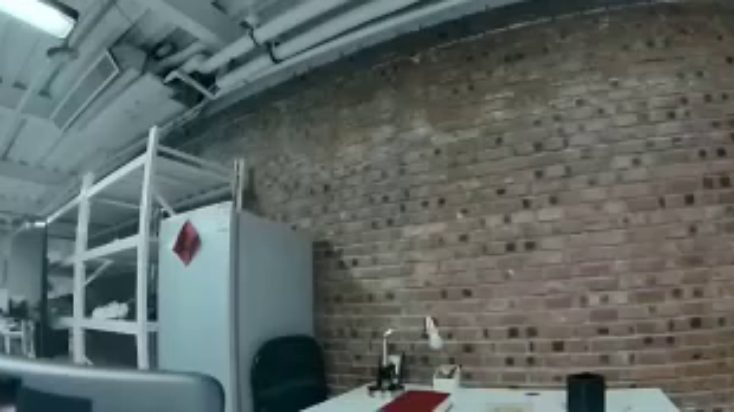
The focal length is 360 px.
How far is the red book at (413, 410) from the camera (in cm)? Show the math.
Actual span ≈ 20.9 cm
Edge pixels: (377, 410), (446, 410)
Span in the image = 446 − 377 = 69 px
Depth = focal length × actual span ÷ span in the image = 360 × 20.9 ÷ 69 = 109.0 cm
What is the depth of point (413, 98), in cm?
167.7
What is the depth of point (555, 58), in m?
1.378
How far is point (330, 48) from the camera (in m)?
1.736
